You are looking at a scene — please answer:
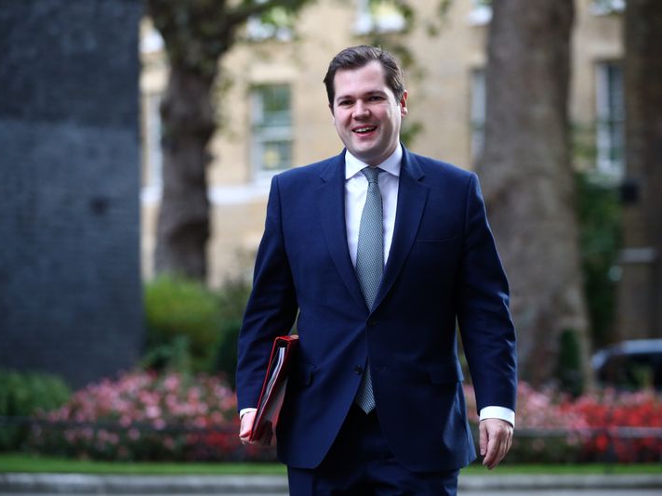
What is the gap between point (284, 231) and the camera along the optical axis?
4.75 meters

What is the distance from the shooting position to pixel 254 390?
4.65 metres

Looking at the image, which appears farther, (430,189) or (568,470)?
(568,470)

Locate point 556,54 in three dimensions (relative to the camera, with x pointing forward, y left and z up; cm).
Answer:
(1905, -295, 253)

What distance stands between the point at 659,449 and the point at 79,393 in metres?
6.57

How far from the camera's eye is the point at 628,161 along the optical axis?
3115 centimetres

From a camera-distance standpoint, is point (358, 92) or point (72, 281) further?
point (72, 281)

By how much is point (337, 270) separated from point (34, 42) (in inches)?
543

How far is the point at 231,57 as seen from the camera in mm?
40044

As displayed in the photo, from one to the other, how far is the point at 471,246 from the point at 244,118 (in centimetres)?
3460

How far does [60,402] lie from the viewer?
16.4m

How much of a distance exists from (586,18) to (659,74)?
5.20 meters

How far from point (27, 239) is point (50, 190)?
67cm

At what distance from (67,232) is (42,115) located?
146 cm

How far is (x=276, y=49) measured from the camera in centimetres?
3746

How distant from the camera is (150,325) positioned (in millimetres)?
21185

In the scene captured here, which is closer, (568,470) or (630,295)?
(568,470)

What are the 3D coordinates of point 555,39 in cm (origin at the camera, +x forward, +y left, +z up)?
(1902, -293, 272)

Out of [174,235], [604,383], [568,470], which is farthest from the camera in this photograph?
[174,235]

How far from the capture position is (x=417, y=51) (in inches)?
1465

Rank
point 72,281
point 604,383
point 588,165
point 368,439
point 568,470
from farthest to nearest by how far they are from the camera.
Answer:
point 588,165 → point 604,383 → point 72,281 → point 568,470 → point 368,439

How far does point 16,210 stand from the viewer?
1727 cm

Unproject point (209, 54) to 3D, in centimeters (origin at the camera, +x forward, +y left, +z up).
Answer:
(2583, 215, 344)
